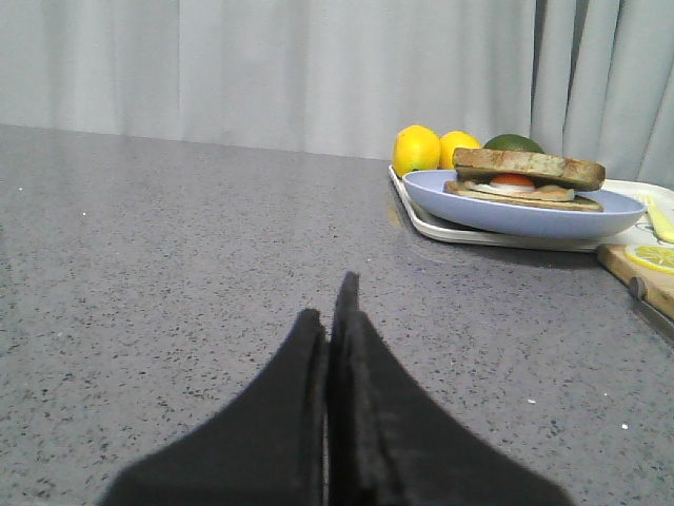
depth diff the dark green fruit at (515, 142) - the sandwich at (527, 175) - 17 centimetres
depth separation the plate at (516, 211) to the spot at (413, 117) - 36 centimetres
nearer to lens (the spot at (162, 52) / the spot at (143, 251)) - The spot at (143, 251)
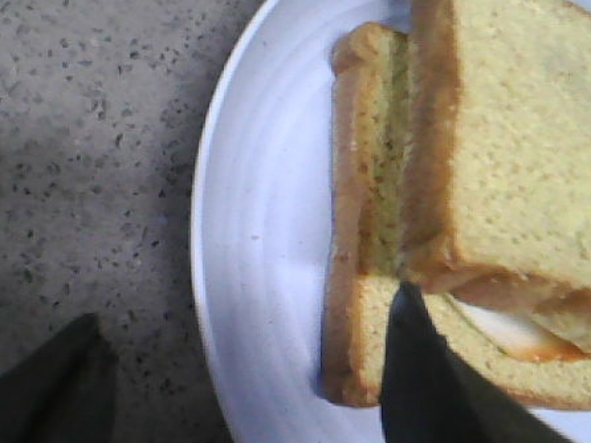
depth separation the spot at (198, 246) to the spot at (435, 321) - 4 centimetres
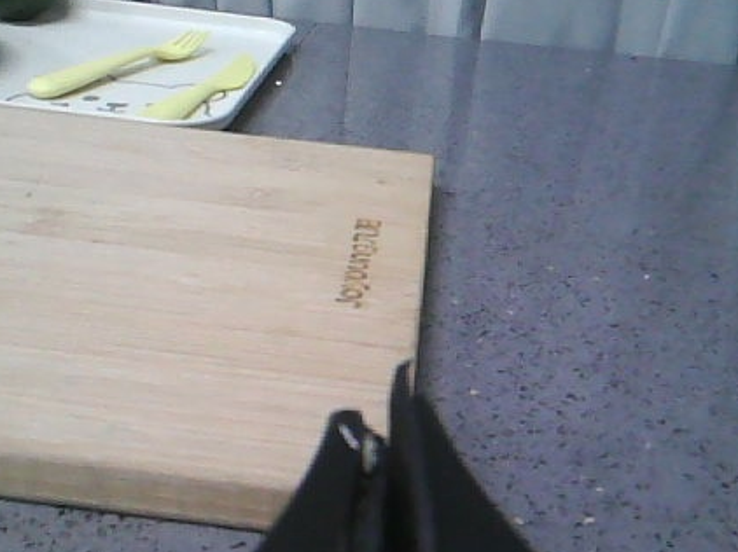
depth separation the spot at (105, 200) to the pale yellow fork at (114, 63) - 19 centimetres
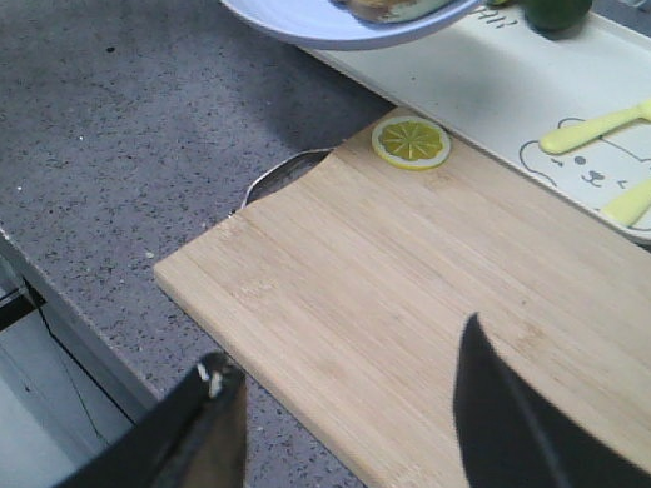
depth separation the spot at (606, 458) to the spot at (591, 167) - 40 centimetres
